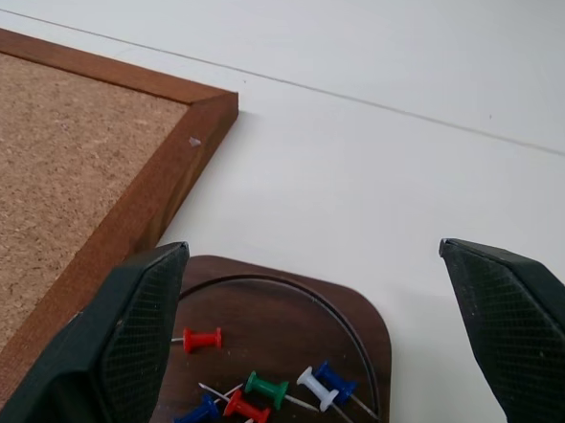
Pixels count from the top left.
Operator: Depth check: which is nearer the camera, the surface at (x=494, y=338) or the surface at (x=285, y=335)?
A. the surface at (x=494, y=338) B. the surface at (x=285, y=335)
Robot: A.
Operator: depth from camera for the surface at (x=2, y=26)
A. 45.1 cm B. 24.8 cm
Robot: B.
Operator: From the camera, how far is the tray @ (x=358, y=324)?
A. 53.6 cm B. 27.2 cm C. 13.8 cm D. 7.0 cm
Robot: C.
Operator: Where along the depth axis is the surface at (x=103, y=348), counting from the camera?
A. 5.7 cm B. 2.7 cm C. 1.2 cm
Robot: A.
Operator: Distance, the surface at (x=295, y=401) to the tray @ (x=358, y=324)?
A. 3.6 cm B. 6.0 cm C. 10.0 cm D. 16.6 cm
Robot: A.
